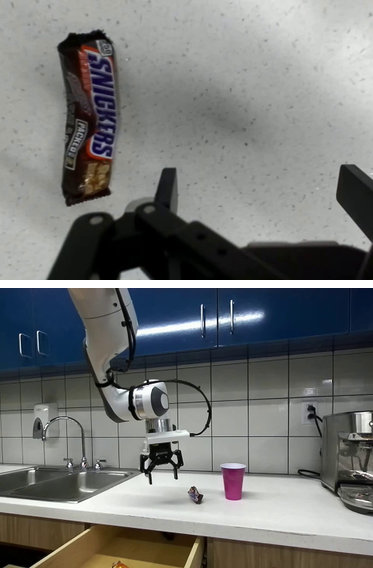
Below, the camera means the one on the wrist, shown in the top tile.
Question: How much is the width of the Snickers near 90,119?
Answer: 3.9 cm

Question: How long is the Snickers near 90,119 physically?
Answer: 12.0 cm

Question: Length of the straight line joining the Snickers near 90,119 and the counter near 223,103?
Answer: 9.5 cm

